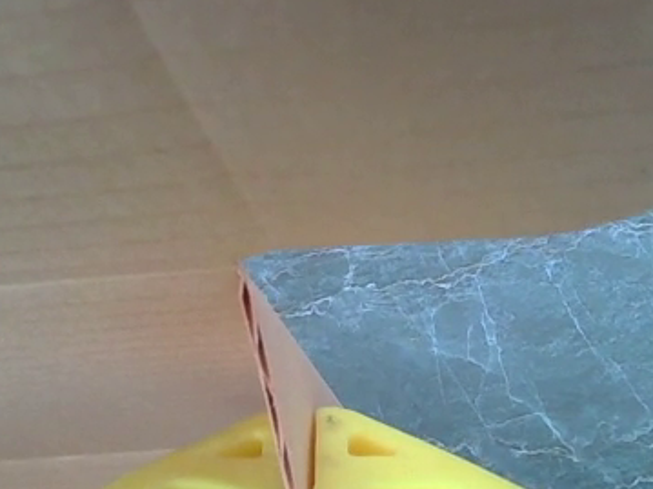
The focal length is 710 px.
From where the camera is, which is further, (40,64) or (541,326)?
(541,326)

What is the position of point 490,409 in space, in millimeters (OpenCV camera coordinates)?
(43, 44, 194)

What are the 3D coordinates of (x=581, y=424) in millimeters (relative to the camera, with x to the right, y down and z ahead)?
(65, 46, 188)

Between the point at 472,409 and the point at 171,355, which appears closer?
the point at 171,355

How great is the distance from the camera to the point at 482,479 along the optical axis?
75mm

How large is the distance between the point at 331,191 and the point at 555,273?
0.557ft

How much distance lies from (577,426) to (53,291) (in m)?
0.152

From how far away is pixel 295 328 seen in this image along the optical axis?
220 millimetres

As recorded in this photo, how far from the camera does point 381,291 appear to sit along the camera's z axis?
0.223 metres

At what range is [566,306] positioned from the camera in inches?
8.22

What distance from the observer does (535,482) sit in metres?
0.181

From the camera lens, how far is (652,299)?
206mm

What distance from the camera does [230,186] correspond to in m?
0.060

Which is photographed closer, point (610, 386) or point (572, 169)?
point (572, 169)

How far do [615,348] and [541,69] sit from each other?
16.8 centimetres

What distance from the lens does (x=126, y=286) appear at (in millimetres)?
75

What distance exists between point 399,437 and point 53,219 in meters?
0.047

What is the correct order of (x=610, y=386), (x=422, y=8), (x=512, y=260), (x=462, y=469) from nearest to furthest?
(x=422, y=8)
(x=462, y=469)
(x=610, y=386)
(x=512, y=260)

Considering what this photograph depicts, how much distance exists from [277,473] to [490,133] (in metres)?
0.043

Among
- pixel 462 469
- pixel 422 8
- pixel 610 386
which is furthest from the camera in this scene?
pixel 610 386

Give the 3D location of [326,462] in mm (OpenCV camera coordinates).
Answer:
(0, 23, 79)

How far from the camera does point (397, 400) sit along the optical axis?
0.200m

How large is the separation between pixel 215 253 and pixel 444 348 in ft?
0.484
